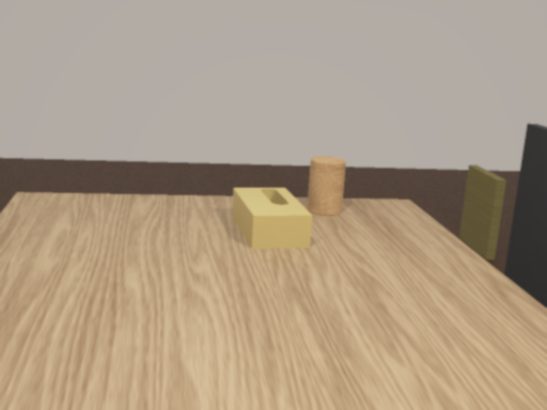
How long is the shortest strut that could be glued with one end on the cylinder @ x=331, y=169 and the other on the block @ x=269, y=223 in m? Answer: 0.057 meters
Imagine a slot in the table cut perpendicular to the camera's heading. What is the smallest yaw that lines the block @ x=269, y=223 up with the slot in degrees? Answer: 77°
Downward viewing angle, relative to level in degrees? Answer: 15°
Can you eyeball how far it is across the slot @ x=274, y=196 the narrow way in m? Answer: 0.026 meters
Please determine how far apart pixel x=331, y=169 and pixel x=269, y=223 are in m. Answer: 0.214 meters
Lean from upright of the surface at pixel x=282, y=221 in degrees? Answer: 0°
